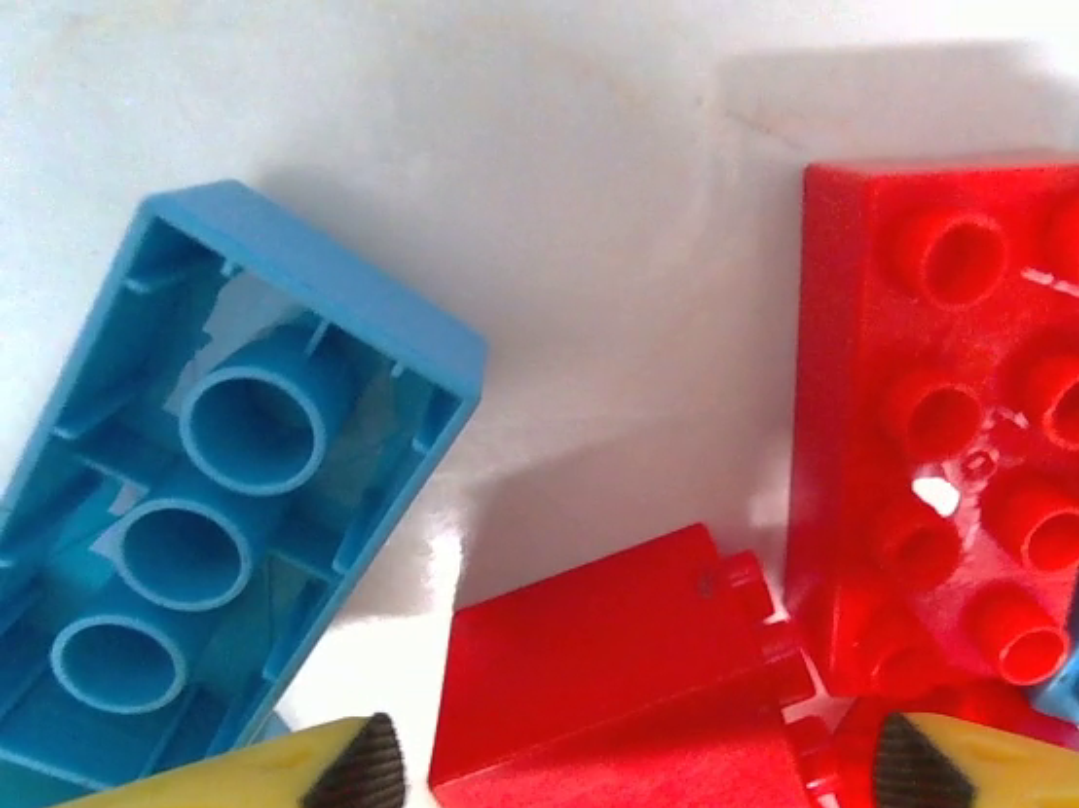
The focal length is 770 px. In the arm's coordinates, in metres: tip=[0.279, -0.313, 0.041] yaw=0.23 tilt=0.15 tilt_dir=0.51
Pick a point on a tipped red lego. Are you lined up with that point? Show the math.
Tipped red lego: pixel (624, 723)
Where the gripper would land: (637, 751)
Error right in the image ≈ -0.002 m
Error up in the image ≈ 0.013 m
Image right, in the arm's axes = (cos(yaw), sin(yaw)) = (cos(0.23), sin(0.23)) = (0.974, 0.228)
Image up, in the arm's axes = (-sin(yaw), cos(yaw)) = (-0.228, 0.974)
Move = error right * image right + error up * image up = -0.002 * (0.974, 0.228) + 0.013 * (-0.228, 0.974) = (-0.005, 0.012) m
New position = tip + move = (0.279, -0.313) + (-0.005, 0.012) = (0.274, -0.301) m
Distance to move = sqrt((-0.005)^2 + 0.012^2) = 0.013 m
Lined up (within 0.02 m)? 0.013 < 0.02, so yes
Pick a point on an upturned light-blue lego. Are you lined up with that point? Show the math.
Upturned light-blue lego: pixel (217, 507)
Where the gripper would land: (637, 751)
Error right in the image ≈ -0.041 m
Error up in the image ≈ 0.036 m
Image right, in the arm's axes = (cos(yaw), sin(yaw)) = (cos(0.23), sin(0.23)) = (0.974, 0.228)
Image up, in the arm's axes = (-sin(yaw), cos(yaw)) = (-0.228, 0.974)
Move = error right * image right + error up * image up = -0.041 * (0.974, 0.228) + 0.036 * (-0.228, 0.974) = (-0.048, 0.026) m
New position = tip + move = (0.279, -0.313) + (-0.048, 0.026) = (0.231, -0.287) m
Distance to move = sqrt((-0.048)^2 + 0.026^2) = 0.055 m
Lined up (within 0.02 m)? 0.055 >= 0.02, so no
